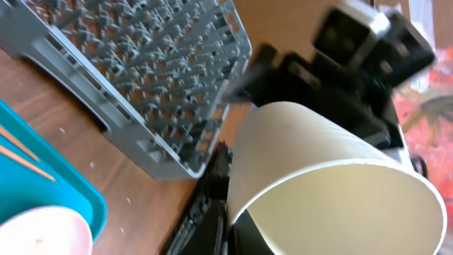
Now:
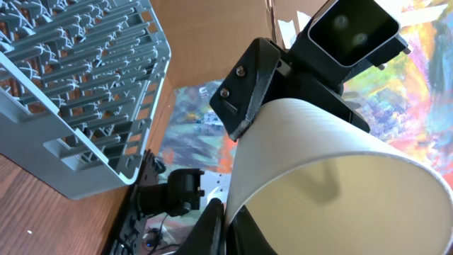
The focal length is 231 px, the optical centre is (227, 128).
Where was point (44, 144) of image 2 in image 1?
[136, 141]
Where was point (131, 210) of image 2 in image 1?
[201, 194]
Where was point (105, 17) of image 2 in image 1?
[194, 24]
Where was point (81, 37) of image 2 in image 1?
[172, 48]
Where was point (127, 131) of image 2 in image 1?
[202, 129]
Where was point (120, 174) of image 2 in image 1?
[188, 169]
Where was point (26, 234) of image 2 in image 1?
[127, 203]
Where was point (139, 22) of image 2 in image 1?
[224, 24]
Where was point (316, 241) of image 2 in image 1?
out of view
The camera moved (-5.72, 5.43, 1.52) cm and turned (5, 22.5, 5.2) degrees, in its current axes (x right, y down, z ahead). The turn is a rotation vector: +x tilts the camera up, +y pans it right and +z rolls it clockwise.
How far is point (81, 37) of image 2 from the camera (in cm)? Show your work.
Match in image 1: (172, 48)
Lens distortion: small
Without the rotation = (172, 48) rotated by (-5, -22.5, -5.2) degrees = (55, 67)
Disparity in y = 67 - 37 = 30 px
Pixels from centre = 67 - 128 = -61 px
Depth = (focal length * move down - pixels from centre * move ahead) / disparity = (231 * 5.43 - (-61) * 1.52) / 30 = (1254.33 - (-92.72)) / 30 = 1347.05 / 30 = 44.9 cm
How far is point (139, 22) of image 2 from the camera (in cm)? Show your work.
Match in image 1: (224, 24)
Lens distortion: small
Without the rotation = (224, 24) rotated by (-5, -22.5, -5.2) degrees = (120, 44)
Disparity in y = 44 - 22 = 22 px
Pixels from centre = 44 - 128 = -84 px
Depth = (focal length * move down - pixels from centre * move ahead) / disparity = (231 * 5.43 - (-84) * 1.52) / 22 = (1254.33 - (-127.68)) / 22 = 1382.01 / 22 = 62.8 cm
